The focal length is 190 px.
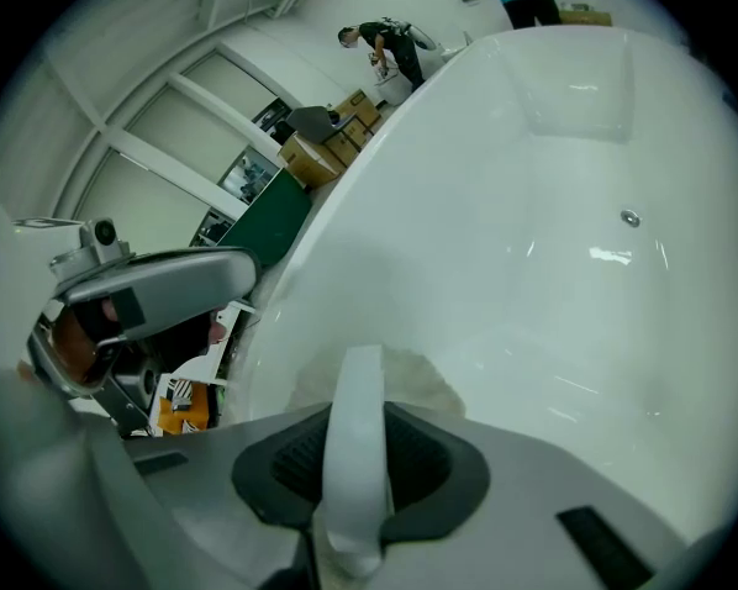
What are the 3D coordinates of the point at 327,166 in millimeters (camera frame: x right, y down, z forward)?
(-433, -1378, 1772)

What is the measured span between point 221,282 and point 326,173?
2.25 meters

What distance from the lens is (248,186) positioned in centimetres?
226.1

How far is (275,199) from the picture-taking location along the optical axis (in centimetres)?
161.8

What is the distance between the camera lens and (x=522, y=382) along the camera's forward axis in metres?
0.30

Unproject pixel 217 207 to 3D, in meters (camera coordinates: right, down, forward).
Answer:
(-1.699, -1.018, 1.691)

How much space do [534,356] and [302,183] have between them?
2.64 meters

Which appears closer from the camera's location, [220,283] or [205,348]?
[220,283]

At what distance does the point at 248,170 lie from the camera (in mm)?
2155

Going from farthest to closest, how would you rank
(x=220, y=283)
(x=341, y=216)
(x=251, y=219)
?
1. (x=251, y=219)
2. (x=341, y=216)
3. (x=220, y=283)

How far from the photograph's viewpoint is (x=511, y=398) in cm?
29.3

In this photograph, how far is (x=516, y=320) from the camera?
37.0cm

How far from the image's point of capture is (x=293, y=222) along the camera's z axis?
1.80 m

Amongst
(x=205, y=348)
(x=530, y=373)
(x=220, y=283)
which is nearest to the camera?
(x=220, y=283)

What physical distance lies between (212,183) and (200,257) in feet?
8.29

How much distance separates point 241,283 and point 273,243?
1.91 m

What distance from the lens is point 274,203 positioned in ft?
5.30

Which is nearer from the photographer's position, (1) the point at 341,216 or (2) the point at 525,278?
(1) the point at 341,216

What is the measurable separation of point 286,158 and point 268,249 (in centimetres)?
109.8

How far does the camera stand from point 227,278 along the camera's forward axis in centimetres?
8.7

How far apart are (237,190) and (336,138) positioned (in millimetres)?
1504

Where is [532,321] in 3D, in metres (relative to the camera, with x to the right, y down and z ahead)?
(0.379, 0.055, 0.349)
